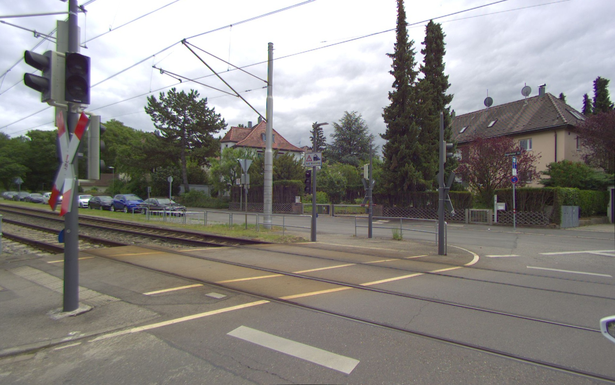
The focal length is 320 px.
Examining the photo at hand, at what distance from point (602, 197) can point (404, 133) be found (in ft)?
45.3

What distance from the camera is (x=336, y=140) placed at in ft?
164

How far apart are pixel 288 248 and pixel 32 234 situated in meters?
9.85

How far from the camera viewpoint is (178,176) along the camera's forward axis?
3979 cm

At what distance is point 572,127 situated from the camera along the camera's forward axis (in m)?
25.7

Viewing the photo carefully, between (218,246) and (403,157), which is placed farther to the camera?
(403,157)

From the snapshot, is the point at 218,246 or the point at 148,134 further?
the point at 148,134

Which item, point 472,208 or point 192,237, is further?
point 472,208

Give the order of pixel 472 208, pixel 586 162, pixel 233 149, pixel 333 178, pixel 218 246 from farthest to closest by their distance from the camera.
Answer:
1. pixel 233 149
2. pixel 333 178
3. pixel 586 162
4. pixel 472 208
5. pixel 218 246

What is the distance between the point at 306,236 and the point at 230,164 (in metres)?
24.7

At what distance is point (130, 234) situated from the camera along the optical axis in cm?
1187

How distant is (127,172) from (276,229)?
48.1m

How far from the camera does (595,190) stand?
20.9 metres

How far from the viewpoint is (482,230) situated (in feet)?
52.1

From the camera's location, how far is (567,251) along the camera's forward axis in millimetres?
9834

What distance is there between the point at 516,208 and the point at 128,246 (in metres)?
20.4

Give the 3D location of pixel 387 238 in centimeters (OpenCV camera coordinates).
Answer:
(301, 162, 1229)

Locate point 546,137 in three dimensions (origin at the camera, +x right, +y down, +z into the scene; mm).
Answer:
(20807, -4809, 27665)

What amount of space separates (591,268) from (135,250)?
1087cm

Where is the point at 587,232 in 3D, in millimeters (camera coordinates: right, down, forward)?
(13683, 1787, 15553)

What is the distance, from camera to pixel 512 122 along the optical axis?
101ft

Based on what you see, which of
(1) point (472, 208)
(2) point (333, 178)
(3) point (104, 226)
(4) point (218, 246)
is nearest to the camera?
(4) point (218, 246)

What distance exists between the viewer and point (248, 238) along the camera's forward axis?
1111 centimetres
